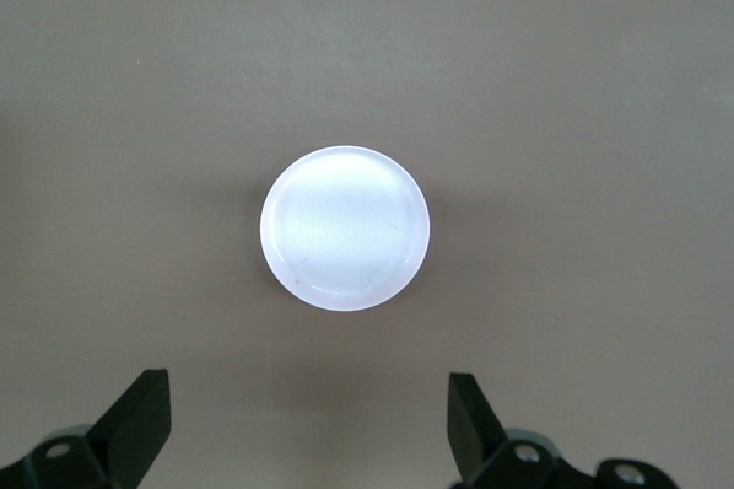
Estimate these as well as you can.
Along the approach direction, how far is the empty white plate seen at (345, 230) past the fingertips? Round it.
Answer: about 15 inches
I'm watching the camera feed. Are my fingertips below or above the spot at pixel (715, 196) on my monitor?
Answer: below
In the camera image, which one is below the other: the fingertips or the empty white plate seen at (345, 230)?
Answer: the fingertips
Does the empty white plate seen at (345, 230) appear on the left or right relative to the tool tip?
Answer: right
